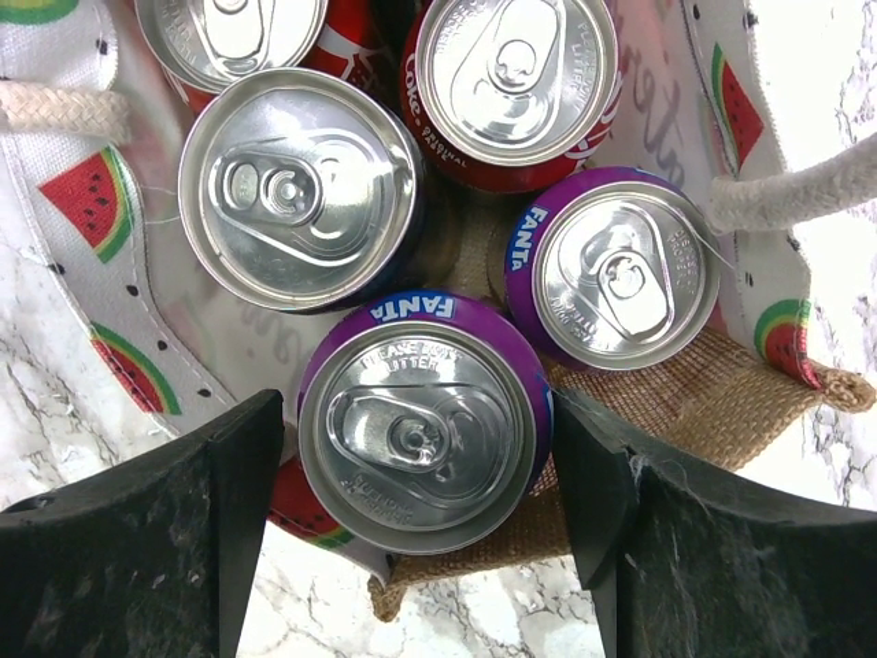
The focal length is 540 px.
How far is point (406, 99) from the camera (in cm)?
14.9
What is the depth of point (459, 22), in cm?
14.1
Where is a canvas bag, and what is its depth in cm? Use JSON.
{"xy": [89, 110], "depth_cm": 13.9}
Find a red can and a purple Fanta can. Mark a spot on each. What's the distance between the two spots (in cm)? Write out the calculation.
Red can: at (513, 88), depth ≈ 14.3 cm
Purple Fanta can: at (613, 261), depth ≈ 15.1 cm
Gap across the image ≈ 5.4 cm
Depth gap = 15.1 - 14.3 = 0.8 cm
Total distance = √(gap across the image² + depth gap²) = √(5.4² + 0.8²) = 5.5 cm
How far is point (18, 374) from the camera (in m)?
0.289
